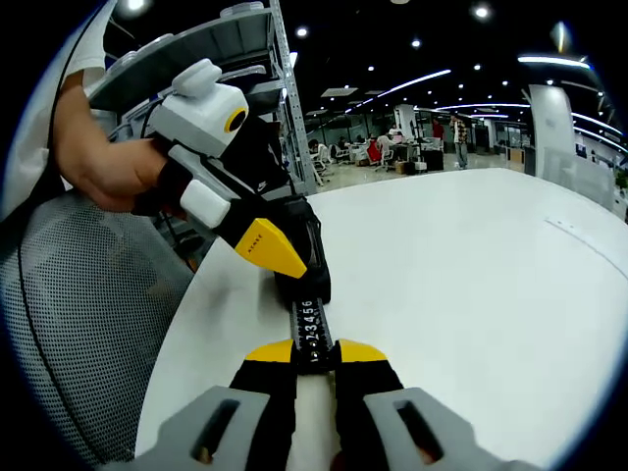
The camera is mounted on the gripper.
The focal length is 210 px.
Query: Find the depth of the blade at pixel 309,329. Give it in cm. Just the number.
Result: 13.2
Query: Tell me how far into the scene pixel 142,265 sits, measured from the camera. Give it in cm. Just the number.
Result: 18.6
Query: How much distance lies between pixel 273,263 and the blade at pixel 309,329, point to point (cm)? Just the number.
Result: 5.1
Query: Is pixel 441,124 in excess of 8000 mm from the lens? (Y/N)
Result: N.
